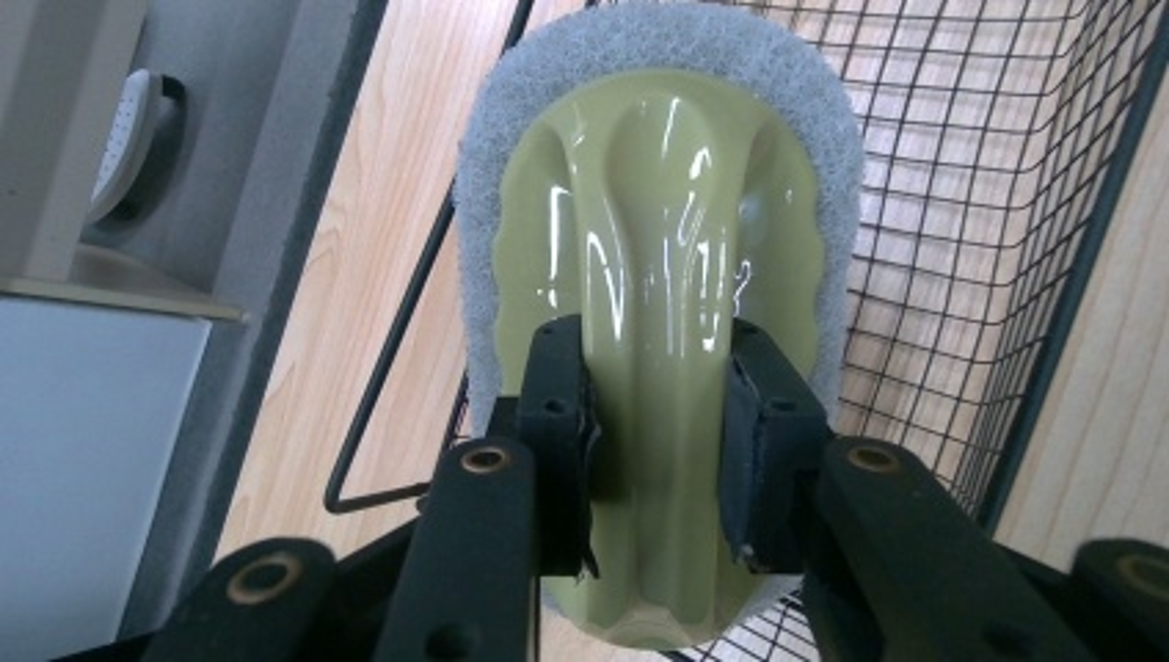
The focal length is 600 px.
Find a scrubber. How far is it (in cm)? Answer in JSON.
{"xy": [660, 158], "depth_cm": 8.8}
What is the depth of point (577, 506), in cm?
7.8
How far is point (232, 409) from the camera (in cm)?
129.0
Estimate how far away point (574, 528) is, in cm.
7.9
